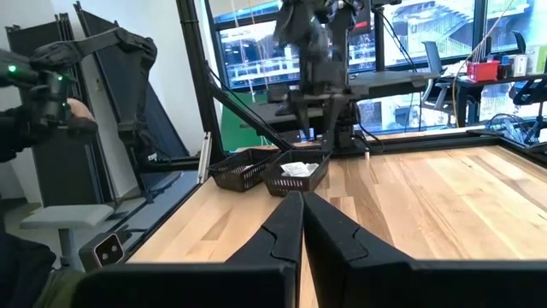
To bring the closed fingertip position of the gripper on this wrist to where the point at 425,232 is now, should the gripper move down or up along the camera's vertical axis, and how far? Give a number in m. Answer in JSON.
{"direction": "down", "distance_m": 0.095}

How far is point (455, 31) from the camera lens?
3050 millimetres

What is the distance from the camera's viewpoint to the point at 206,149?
0.76 m

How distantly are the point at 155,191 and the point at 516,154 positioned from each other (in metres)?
2.95

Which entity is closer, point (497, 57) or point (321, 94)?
point (321, 94)

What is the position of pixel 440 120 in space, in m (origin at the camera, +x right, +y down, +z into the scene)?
(1.660, -0.348, 2.840)

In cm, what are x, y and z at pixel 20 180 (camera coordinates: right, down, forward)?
(-238.2, 23.9, 250.9)

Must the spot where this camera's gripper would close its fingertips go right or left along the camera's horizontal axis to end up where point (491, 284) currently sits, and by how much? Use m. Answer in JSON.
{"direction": "right", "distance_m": 0.017}

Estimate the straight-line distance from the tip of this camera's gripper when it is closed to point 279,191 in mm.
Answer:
456

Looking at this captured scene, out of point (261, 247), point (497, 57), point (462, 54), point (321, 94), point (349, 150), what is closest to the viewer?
point (261, 247)

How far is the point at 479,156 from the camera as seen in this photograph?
0.61 m

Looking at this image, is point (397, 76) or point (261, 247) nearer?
point (261, 247)

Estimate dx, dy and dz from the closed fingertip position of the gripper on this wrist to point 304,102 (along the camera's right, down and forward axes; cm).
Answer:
(3.4, -11.1, 38.7)

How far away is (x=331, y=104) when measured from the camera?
502 millimetres

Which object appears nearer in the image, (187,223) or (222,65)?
(187,223)

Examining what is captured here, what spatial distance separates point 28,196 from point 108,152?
0.87 meters

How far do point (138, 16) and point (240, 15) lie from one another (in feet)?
3.69

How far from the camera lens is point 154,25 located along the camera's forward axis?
3.09m

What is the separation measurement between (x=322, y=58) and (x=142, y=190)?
283.3 centimetres

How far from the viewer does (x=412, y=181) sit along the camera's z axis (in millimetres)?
551

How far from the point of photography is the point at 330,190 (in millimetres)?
570

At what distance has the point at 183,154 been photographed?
330.1 cm

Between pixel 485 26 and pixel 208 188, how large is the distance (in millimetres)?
3566

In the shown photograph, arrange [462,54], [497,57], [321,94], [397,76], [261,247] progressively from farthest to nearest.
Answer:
[462,54]
[497,57]
[397,76]
[321,94]
[261,247]

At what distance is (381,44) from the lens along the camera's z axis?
1.51 metres

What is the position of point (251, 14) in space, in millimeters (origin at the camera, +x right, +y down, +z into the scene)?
(-331, -1639, 3252)

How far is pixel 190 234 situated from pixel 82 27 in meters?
2.46
